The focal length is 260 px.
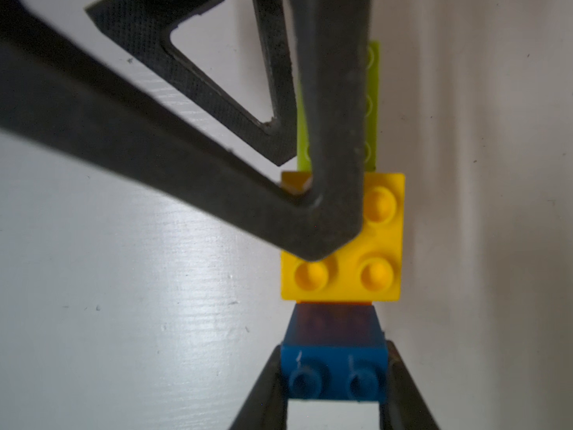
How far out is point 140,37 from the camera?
0.313ft

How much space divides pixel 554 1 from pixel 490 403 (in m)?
0.25

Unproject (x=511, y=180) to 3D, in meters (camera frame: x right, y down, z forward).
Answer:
(0.147, -0.021, 0.151)

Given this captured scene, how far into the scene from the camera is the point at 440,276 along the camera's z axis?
0.16 m

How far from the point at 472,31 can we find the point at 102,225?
0.822 feet

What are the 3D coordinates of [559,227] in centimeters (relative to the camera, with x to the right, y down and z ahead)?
(18.3, 0.8, 15.1)

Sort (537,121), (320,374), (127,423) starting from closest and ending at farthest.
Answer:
(320,374), (537,121), (127,423)

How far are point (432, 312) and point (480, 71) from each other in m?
0.15

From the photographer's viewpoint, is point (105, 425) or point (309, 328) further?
point (105, 425)

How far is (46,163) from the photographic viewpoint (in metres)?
0.18

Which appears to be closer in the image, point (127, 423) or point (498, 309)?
point (498, 309)

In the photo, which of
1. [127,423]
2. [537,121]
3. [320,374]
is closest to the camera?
[320,374]

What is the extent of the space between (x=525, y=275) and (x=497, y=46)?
0.14 metres

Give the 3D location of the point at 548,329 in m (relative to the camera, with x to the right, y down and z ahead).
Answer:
(0.182, 0.074, 0.158)

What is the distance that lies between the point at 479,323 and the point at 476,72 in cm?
15.3

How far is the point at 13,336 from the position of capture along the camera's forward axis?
0.617 ft

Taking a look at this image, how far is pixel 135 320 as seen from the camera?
181mm

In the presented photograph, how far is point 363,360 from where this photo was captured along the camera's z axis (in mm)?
72

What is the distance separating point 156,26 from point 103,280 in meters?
0.14

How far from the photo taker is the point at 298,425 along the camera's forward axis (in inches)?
7.07

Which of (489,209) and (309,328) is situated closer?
(309,328)

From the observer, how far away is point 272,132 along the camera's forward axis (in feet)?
0.37

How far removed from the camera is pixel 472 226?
15.6 cm
